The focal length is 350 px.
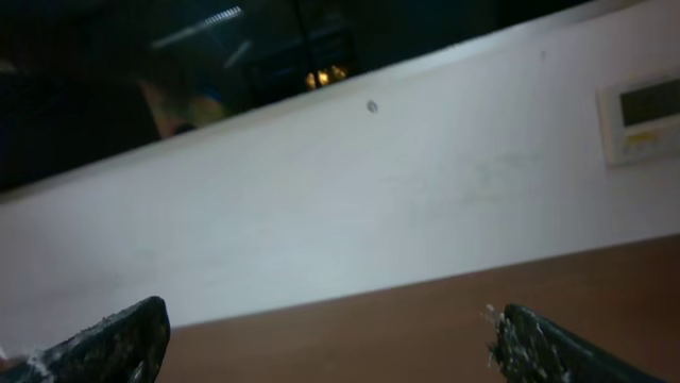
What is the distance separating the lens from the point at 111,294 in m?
0.764

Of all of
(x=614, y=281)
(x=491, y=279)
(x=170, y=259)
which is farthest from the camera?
(x=170, y=259)

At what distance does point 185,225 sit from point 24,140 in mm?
459

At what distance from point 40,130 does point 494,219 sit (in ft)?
3.225

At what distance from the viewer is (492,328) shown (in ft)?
1.529

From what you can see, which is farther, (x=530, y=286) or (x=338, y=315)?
(x=338, y=315)

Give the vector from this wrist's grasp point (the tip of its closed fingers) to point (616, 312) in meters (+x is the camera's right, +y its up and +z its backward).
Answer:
(0.352, -0.118, -0.335)

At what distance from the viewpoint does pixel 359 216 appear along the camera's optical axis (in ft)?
2.103

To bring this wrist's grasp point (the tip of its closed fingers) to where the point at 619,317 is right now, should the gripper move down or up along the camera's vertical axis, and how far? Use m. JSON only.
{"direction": "down", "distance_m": 0.121}

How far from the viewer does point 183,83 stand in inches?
27.48

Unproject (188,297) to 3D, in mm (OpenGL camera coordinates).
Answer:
(-318, -228, -734)

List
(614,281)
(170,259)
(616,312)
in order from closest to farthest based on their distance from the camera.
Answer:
(616,312)
(614,281)
(170,259)

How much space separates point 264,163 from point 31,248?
59.7cm

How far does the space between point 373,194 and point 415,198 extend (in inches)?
3.00

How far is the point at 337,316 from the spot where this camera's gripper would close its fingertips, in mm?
554

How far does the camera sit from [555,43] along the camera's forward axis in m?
0.536

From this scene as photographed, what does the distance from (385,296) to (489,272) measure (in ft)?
0.623

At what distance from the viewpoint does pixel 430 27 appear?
60.2cm

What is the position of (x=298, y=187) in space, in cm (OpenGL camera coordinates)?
(-7.3, 0.5, -64.8)

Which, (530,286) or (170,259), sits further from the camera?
(170,259)

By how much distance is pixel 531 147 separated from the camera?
1.876 feet

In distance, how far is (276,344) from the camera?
0.583 m

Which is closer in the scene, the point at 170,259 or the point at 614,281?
the point at 614,281

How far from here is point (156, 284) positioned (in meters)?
0.741

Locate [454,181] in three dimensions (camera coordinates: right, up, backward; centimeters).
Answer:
(20.5, 1.6, -60.3)

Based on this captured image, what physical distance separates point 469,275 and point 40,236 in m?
0.912

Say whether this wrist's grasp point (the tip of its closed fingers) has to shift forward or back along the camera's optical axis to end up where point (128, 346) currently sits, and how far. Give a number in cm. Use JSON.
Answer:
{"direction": "back", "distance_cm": 1.9}
